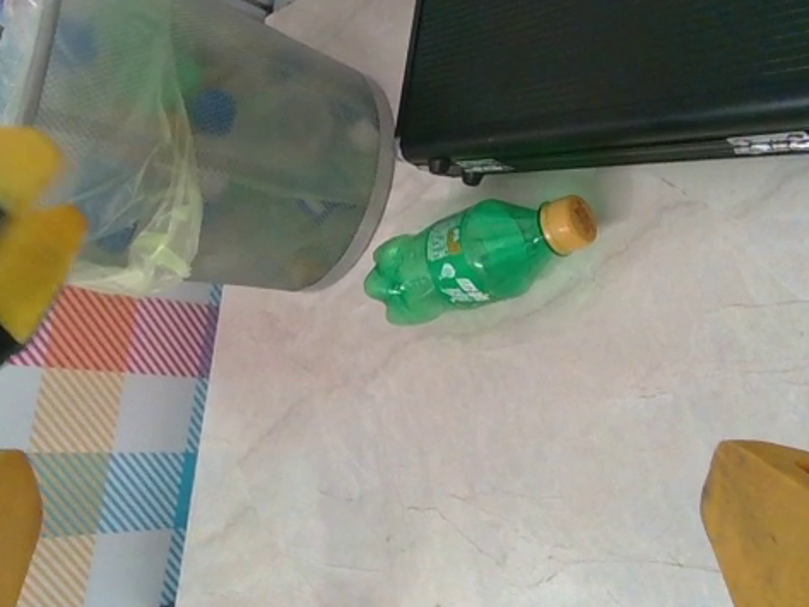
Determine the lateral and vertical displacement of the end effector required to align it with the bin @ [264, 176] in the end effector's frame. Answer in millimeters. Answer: 70 mm to the left, then 106 mm down
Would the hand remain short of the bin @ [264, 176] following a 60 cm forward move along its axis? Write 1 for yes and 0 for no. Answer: 0
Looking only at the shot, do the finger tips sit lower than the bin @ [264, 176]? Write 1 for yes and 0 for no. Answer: 1
